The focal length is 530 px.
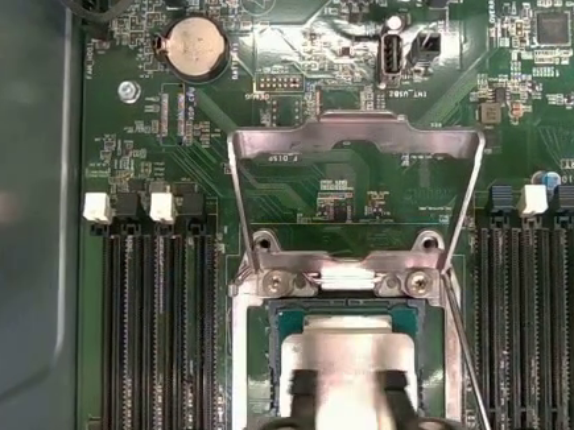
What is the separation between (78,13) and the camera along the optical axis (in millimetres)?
162

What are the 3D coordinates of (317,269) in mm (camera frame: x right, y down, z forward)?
(10, 18, 171)

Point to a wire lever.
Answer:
(471, 372)

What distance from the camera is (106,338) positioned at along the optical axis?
0.586ft

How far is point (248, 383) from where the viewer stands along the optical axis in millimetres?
176

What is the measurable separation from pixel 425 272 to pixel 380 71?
0.067 meters

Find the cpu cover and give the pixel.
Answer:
[356,136]

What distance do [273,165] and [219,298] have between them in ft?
0.157

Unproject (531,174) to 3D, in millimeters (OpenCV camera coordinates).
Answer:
(83, -14, 172)

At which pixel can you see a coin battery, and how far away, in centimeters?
(194,46), 17.4 centimeters

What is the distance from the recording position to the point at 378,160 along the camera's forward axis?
176 millimetres

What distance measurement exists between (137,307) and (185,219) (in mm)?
34

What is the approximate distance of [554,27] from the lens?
0.562 ft

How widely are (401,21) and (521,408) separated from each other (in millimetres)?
136

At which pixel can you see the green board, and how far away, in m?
[535, 106], 0.172 m

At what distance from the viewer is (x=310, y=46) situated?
6.98 inches

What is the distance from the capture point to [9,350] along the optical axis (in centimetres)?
14.9

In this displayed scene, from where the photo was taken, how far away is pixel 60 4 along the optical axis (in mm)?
172
